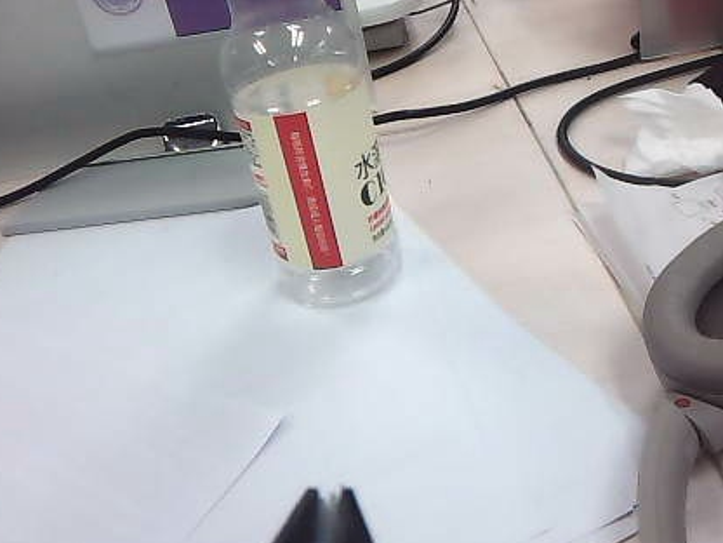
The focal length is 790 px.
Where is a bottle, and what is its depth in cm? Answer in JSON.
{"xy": [296, 75], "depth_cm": 34.3}
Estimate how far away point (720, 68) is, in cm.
51.3
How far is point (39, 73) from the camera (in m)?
0.58
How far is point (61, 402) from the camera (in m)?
0.37
